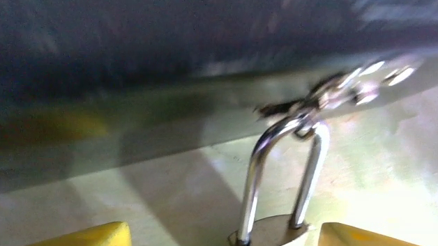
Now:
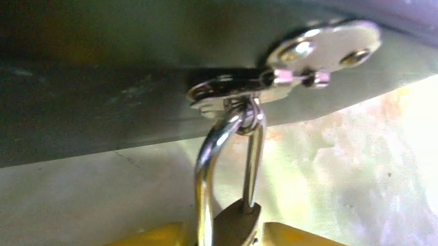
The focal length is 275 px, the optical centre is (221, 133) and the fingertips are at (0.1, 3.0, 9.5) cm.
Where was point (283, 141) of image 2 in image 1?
[362, 119]
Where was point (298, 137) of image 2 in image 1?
[378, 113]
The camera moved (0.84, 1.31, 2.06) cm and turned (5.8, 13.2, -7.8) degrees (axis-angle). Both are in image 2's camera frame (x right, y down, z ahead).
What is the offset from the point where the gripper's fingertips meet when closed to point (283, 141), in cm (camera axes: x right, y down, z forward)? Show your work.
Same point in image 1: (362, 119)
Lens distortion: small
With the camera's turn undone = (362, 119) rotated by (-5.8, -13.2, 7.8) degrees = (288, 161)
Shift in y = 161 - 141 = 20 px
Pixels from centre = 161 - 133 = 28 px
Depth = (focal length * move down - pixels from centre * move ahead) / shift = (275 * 1.31 - 28 * 2.06) / 20 = (360.25 - 57.68) / 20 = 302.57 / 20 = 15.1 cm
Right of the camera = (x - centre x) * depth / focal length = (283 - 221) * 15.1 / 275 = 3.4 cm
Down from the camera = (y - centre y) * depth / focal length = (141 - 133) * 15.1 / 275 = 0.4 cm
From the fingertips = (right, down, depth) - fingertips = (3.4, 0.4, 15.1) - (0.1, 3.0, 9.5) = (3.3, -2.6, 5.6) cm
Would the fingertips close on that exact spot? no
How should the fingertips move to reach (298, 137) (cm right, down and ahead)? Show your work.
Same point in image 1: (378, 113)
Lens distortion: small
With the camera's turn undone = (378, 113) rotated by (-5.8, -13.2, 7.8) degrees = (302, 157)
Shift in y = 157 - 137 = 20 px
Pixels from centre = 157 - 133 = 24 px
Depth = (focal length * move down - pixels from centre * move ahead) / shift = (275 * 1.31 - 24 * 2.06) / 20 = (360.25 - 49.44) / 20 = 310.81 / 20 = 15.5 cm
Right of the camera = (x - centre x) * depth / focal length = (298 - 221) * 15.5 / 275 = 4.3 cm
Down from the camera = (y - centre y) * depth / focal length = (137 - 133) * 15.5 / 275 = 0.2 cm
From the fingertips = (right, down, depth) - fingertips = (4.3, 0.2, 15.5) - (0.1, 3.0, 9.5) = (4.2, -2.8, 6.0) cm
Would the fingertips close on that exact spot? no
